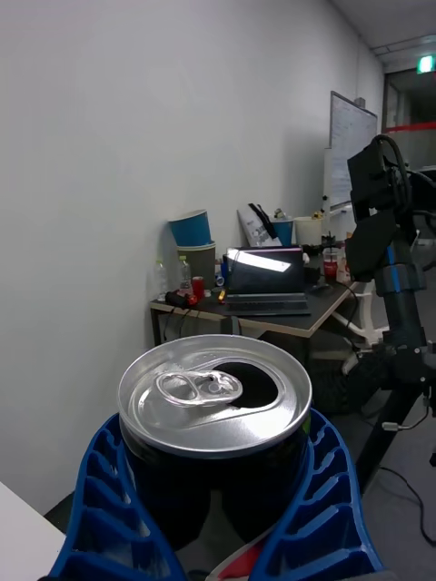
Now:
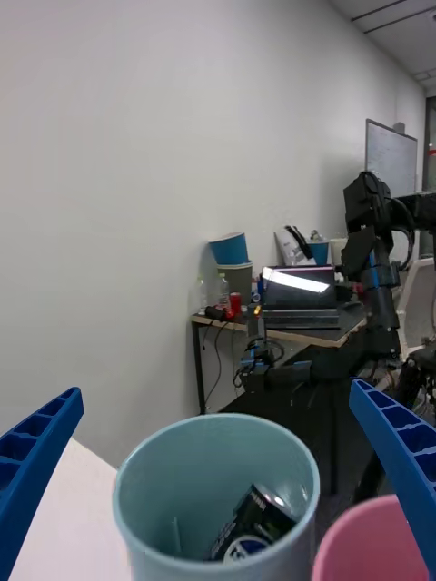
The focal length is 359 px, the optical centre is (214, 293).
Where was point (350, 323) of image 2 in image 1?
[319, 309]
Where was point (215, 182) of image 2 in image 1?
[174, 154]
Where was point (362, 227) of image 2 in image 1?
[372, 211]
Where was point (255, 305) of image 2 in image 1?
[219, 289]
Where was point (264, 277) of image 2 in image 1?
[229, 259]
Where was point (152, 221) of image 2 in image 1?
[102, 197]
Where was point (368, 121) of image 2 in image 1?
[332, 93]
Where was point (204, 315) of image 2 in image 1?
[165, 302]
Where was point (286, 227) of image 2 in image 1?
[250, 205]
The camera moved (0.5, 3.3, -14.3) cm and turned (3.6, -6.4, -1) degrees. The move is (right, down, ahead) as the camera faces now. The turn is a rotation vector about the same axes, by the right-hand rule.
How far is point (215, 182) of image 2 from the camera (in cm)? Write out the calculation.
Match in image 1: (174, 154)
Lens distortion: small
Corrected for the turn = (174, 154) rotated by (-3.6, 6.4, 1) degrees = (217, 180)
Disparity in x = 217 - 215 = 2 px, too small to triangulate
Estimated depth ≈ 194.0 cm
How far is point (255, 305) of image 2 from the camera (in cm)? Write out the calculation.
Match in image 1: (219, 289)
Lens distortion: small
Corrected for the turn = (219, 289) rotated by (-3.6, 6.4, 1) degrees = (259, 312)
Disparity in y = 312 - 305 = 7 px, too small to triangulate
Estimated depth ≈ 192.9 cm
